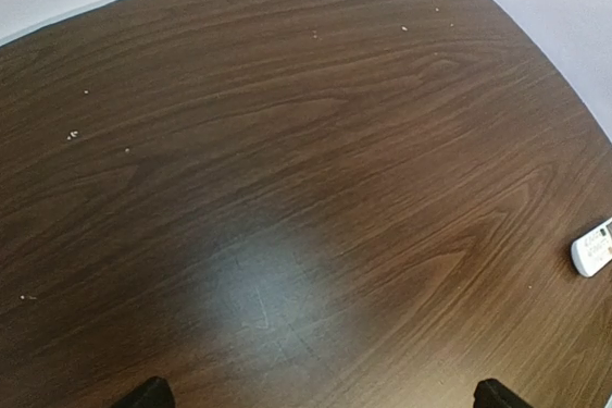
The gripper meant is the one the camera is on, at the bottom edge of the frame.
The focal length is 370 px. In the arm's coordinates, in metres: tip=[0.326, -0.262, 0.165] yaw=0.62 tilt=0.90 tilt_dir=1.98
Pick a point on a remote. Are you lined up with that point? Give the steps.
Remote: at (594, 249)
Going straight down, the gripper lands at: (261, 387)
Gap right in the image ~ 0.371 m
Gap up in the image ~ 0.126 m
Image right, in the arm's axes = (cos(yaw), sin(yaw)) = (cos(0.62), sin(0.62)) = (0.814, 0.581)
Image up, in the arm's axes = (-sin(yaw), cos(yaw)) = (-0.581, 0.814)
Move = gap right * image right + gap up * image up = 0.371 * (0.814, 0.581) + 0.126 * (-0.581, 0.814) = (0.229, 0.318) m
Target = tip + move = (0.326, -0.262) + (0.229, 0.318) = (0.555, 0.056) m
Length of the move = sqrt(0.229**2 + 0.318**2) = 0.392 m
Lined up (within 0.02 m)? 0.392 >= 0.02, so no
